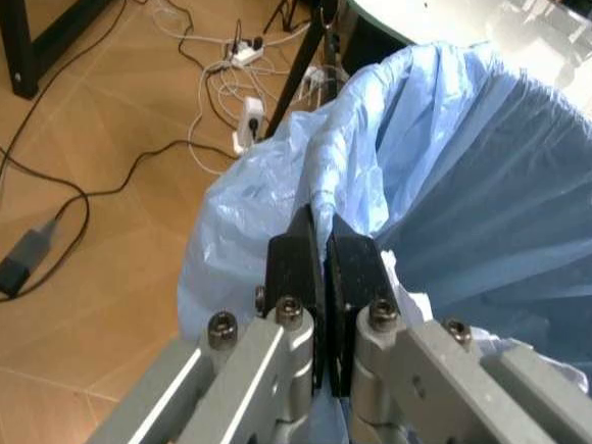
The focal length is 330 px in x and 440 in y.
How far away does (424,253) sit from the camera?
24.3cm

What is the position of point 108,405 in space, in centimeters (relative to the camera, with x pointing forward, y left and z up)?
(70.9, 41.6, -30.6)

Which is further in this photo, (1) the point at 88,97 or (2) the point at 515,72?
(1) the point at 88,97

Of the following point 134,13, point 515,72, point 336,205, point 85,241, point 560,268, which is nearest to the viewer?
point 336,205

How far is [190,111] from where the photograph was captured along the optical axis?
1325 mm

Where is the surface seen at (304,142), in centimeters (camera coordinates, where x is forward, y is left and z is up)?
(15.7, -0.4, 2.8)

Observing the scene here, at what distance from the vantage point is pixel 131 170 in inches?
41.95

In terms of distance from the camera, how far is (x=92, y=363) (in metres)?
0.748

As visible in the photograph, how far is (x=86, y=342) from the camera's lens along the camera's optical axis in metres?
0.764

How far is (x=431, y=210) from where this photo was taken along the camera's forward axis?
0.223 m

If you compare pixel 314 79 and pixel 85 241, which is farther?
pixel 314 79

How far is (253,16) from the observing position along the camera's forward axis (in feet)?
6.470

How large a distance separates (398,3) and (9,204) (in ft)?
3.402

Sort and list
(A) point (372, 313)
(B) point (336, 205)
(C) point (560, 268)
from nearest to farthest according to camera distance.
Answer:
(A) point (372, 313)
(B) point (336, 205)
(C) point (560, 268)

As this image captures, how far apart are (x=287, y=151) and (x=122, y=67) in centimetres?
141.0

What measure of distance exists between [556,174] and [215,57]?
5.271ft

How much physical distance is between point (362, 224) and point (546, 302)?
14.5 centimetres

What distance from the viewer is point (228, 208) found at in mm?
143

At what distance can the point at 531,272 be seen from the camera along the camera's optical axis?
0.213 m

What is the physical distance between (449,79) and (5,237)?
104.7 cm

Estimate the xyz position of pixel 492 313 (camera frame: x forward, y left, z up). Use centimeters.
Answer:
(23.2, -13.9, -4.9)

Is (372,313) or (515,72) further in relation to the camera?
(515,72)

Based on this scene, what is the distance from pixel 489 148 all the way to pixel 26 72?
1.307 metres
